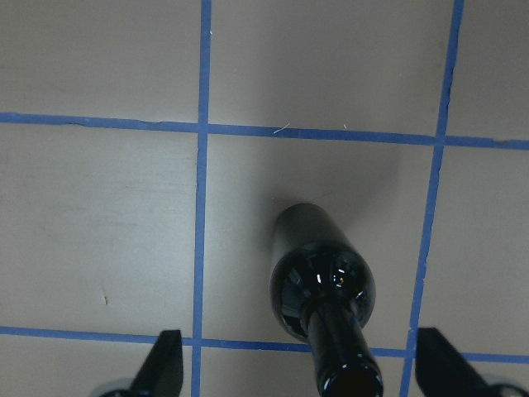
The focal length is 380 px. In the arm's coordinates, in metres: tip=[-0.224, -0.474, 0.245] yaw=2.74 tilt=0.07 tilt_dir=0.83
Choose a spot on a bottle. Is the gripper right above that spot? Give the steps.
Bottle: at (322, 284)
Spot straight below the gripper: (288, 259)
Gap right in the picture ≈ 0.020 m
Gap up in the picture ≈ -0.009 m
Picture right, in the arm's axes = (cos(yaw), sin(yaw)) = (cos(2.74), sin(2.74)) = (-0.920, 0.391)
Picture up, in the arm's axes = (-sin(yaw), cos(yaw)) = (-0.391, -0.920)
Move = gap right * picture right + gap up * picture up = 0.020 * (-0.920, 0.391) + (-0.009) * (-0.391, -0.920) = (-0.015, 0.016) m
Target = tip + move = (-0.224, -0.474) + (-0.015, 0.016) = (-0.239, -0.458) m
Distance to move = sqrt((-0.015)^2 + 0.016^2) = 0.022 m
Lined up (within 0.02 m)? 0.022 >= 0.02, so no
